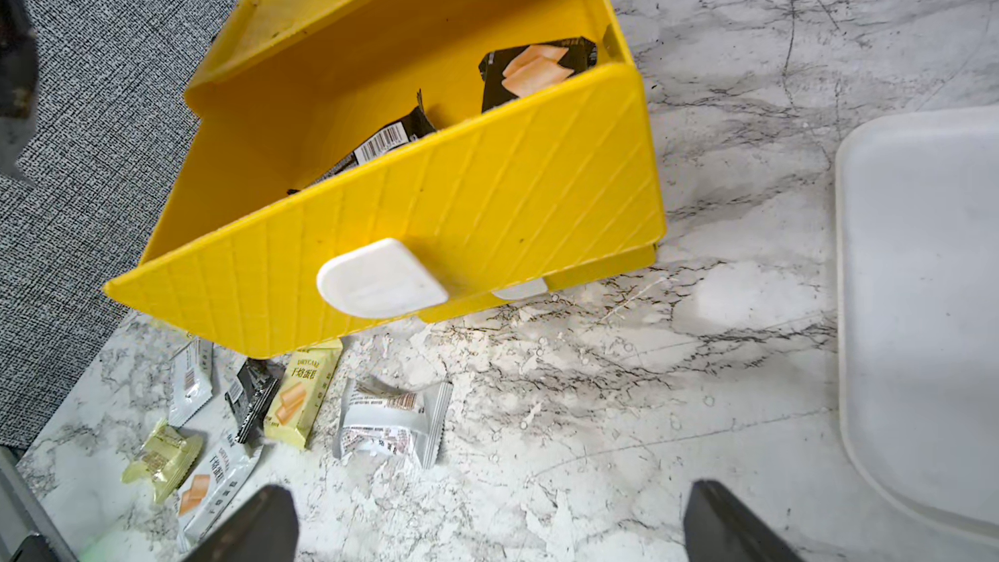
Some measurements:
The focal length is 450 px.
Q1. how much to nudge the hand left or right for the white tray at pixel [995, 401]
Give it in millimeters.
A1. Right: 232 millimeters.

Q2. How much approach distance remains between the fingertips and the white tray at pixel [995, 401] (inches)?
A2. 3.8 inches.

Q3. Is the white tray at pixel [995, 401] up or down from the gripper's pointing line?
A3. Down.

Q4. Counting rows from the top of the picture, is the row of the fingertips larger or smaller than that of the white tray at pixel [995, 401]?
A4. Larger.

